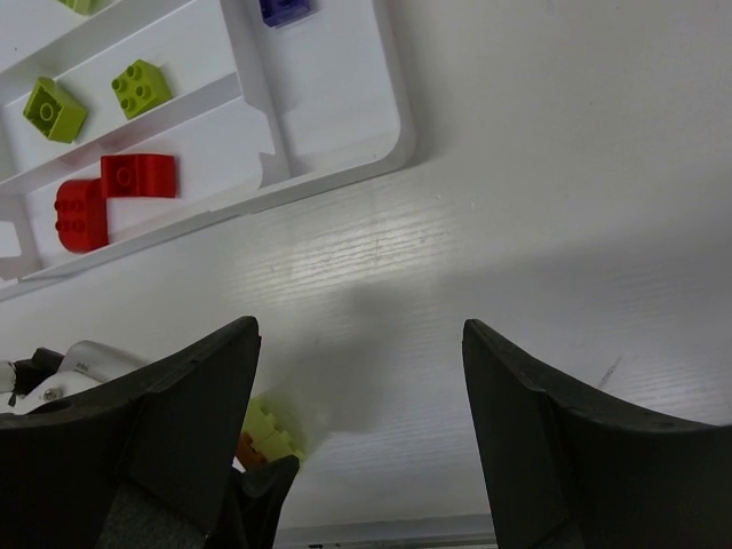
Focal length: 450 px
Q: How far does the lime green lego seen at x=52, y=109 sit to either side of the jaws? (in cm)
A: 24.7 to the left
Q: The lime green lego seen at x=52, y=109 — how far ahead of the fingertips along the approach axis? (in cm) Just the number.
A: 23.5
